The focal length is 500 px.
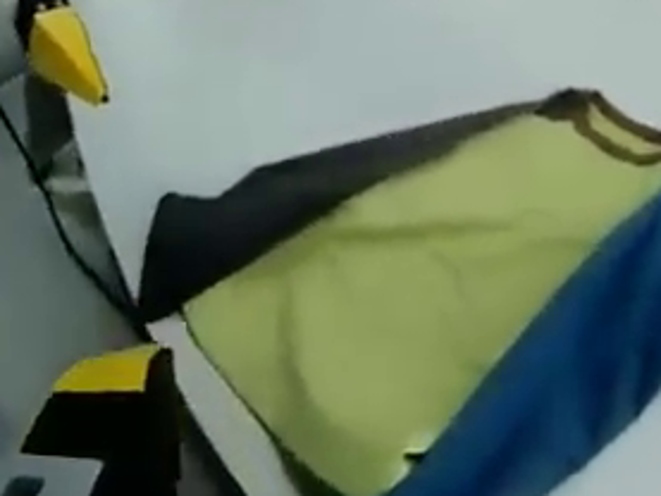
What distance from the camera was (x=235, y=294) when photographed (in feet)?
1.090

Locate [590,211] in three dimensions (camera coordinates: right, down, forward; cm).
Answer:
(19.7, -2.4, 35.3)

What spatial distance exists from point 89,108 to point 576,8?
0.725 metres

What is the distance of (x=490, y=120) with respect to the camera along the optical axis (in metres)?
0.425

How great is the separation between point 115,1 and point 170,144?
1.840ft

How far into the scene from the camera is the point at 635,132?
0.412 metres

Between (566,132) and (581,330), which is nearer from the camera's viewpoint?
(581,330)

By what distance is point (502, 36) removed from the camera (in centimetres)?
59.6

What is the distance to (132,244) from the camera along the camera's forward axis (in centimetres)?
37.8

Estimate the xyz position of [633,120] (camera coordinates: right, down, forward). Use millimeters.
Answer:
(293, -118, 419)

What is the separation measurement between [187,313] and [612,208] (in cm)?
32.0

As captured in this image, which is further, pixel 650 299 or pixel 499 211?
pixel 499 211

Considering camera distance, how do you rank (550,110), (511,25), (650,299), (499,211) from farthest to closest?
(511,25)
(550,110)
(499,211)
(650,299)

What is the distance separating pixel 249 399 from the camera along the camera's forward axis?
0.281 m

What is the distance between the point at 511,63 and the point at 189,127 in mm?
375

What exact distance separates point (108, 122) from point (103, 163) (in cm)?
7.7

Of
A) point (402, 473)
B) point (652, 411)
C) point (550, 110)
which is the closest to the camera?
point (402, 473)

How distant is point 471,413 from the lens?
0.714 ft

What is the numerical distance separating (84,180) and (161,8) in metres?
0.458

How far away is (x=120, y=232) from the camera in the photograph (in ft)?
1.272

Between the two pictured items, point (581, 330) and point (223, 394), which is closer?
point (581, 330)

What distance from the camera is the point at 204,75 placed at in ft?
1.861

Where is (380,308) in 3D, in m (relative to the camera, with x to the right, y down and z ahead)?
(0.030, 0.038, 0.315)
